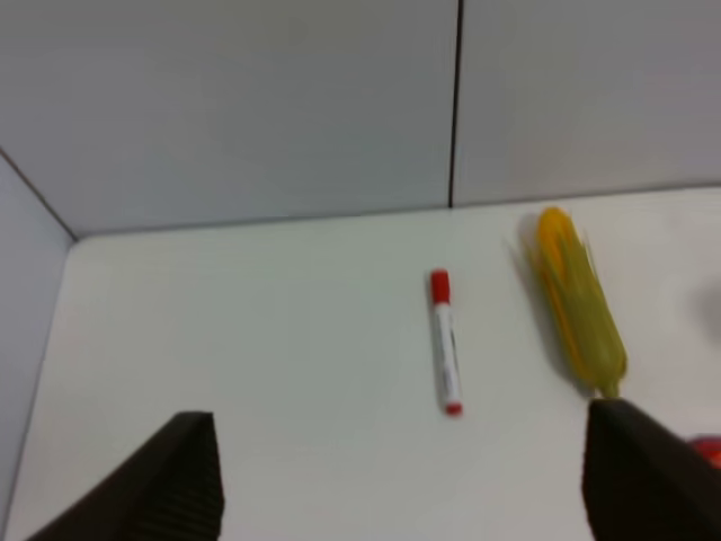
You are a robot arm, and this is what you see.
Checking: how far is the pen at (445, 342) from point (305, 395)? Roughly is fine. From the pen at (445, 342) to point (305, 395) it is 137 mm.
distance from camera to point (327, 479)? Roughly is fine. Point (327, 479) lies at roughly 578 mm from the camera.
How far back from the lens is the pen at (445, 342)? Roughly is fine. In this image, the depth of the pen at (445, 342) is roughly 632 mm.
delta depth point (174, 222) vs point (305, 395)? Roughly is fine. The difference in camera distance, point (174, 222) minus point (305, 395), is 100 mm.
which one is more distant point (384, 160) or point (363, 28) Of the two, point (384, 160) and point (363, 28), the farther is point (384, 160).
